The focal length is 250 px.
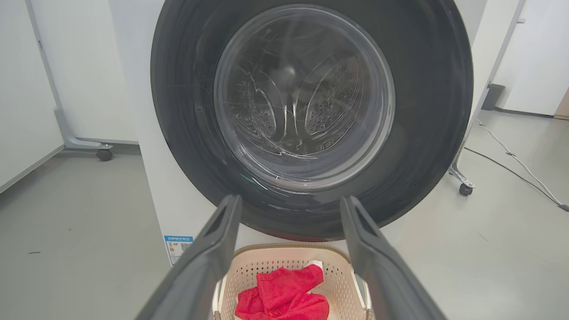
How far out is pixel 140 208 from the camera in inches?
34.55

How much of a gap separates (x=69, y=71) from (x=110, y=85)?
0.162 meters

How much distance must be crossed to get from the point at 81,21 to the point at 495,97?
3778mm

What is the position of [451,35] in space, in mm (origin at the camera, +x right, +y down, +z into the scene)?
(202, -150, 299)

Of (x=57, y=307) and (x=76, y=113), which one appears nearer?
(x=57, y=307)

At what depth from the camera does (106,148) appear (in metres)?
1.188

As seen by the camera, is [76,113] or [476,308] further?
[76,113]

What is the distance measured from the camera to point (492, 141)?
1880mm

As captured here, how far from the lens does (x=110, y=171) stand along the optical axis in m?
1.086

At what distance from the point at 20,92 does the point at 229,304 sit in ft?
3.541

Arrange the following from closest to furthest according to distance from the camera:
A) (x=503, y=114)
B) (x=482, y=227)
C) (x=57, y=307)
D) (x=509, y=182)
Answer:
(x=57, y=307) < (x=482, y=227) < (x=509, y=182) < (x=503, y=114)

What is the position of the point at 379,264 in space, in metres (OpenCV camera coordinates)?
(0.027, 0.030, 0.067)

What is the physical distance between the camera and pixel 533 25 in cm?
248.0

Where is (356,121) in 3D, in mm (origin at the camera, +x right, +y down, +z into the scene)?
(135, -72, 470)

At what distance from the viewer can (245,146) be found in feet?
1.680

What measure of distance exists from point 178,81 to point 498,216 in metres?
1.270

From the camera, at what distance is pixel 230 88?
1.514 ft

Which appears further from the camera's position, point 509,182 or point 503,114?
point 503,114

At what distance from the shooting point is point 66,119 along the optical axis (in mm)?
1134

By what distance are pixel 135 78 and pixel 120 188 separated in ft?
2.365

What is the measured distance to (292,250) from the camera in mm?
568

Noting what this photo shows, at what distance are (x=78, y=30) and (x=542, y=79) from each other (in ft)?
13.559

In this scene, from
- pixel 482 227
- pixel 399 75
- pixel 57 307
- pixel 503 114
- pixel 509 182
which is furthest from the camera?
pixel 503 114
